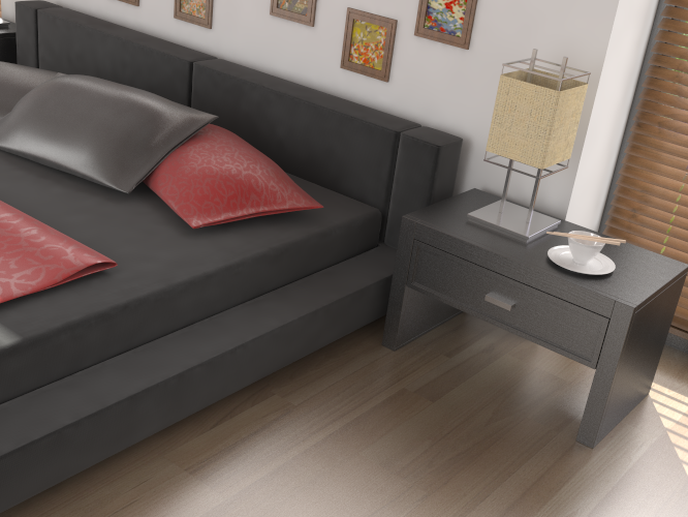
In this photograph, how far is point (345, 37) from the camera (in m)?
3.10

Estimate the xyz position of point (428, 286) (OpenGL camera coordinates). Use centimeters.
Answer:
(24, -8, -261)

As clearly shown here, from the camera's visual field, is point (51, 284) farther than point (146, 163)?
No

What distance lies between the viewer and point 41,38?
12.6 ft

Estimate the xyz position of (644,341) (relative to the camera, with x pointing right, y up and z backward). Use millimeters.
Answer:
(797, -221, -2419)

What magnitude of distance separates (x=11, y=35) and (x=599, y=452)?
9.96ft

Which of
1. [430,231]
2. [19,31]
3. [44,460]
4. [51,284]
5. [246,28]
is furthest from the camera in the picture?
[19,31]

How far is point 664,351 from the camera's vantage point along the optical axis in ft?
9.69

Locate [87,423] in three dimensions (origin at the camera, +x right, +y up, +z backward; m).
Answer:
(-0.55, -0.35, -1.95)

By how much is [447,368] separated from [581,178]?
70 cm

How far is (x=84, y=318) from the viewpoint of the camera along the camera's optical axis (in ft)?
6.85

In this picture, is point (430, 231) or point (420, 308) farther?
point (420, 308)

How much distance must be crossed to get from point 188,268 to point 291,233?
0.40 meters

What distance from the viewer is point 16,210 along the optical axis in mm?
2496

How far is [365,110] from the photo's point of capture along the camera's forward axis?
2.99m

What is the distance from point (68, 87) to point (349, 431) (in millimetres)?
1499

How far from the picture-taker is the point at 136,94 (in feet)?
9.59

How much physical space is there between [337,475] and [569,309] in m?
0.73

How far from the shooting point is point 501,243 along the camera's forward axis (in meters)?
2.50

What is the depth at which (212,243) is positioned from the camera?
8.33 ft

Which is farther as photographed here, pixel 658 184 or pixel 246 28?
pixel 246 28

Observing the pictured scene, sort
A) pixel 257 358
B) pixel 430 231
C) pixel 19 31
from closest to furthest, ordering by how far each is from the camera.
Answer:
pixel 257 358, pixel 430 231, pixel 19 31

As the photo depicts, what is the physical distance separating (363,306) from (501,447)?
1.97 feet
